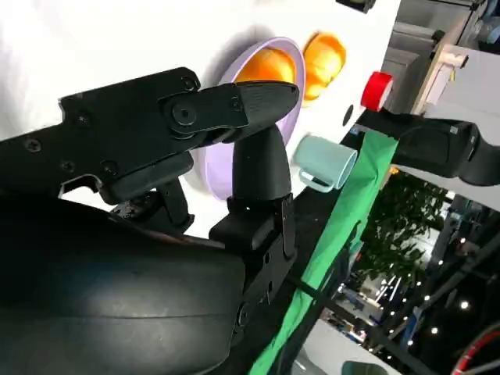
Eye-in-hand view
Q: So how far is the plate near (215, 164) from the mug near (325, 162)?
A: Just about 26.7cm.
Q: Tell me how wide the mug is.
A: About 11.3cm, judging by the image.
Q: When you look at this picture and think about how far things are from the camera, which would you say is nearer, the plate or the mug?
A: That's the plate.
